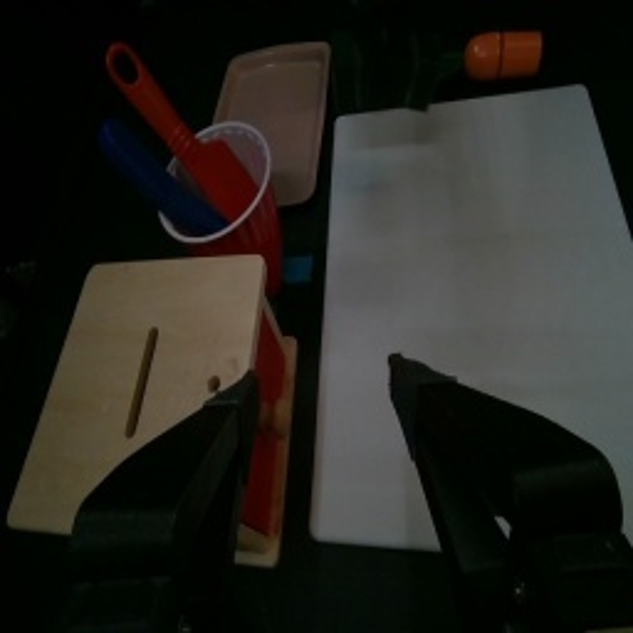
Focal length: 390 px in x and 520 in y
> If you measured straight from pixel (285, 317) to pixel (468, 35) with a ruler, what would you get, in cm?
roughly 36.0 centimeters
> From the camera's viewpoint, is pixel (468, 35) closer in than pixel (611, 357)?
no
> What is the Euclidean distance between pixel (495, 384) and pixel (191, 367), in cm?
roughly 23.9 centimeters
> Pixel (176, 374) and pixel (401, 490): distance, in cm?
roughly 18.1 centimeters
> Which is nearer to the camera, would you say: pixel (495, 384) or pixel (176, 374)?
pixel (176, 374)
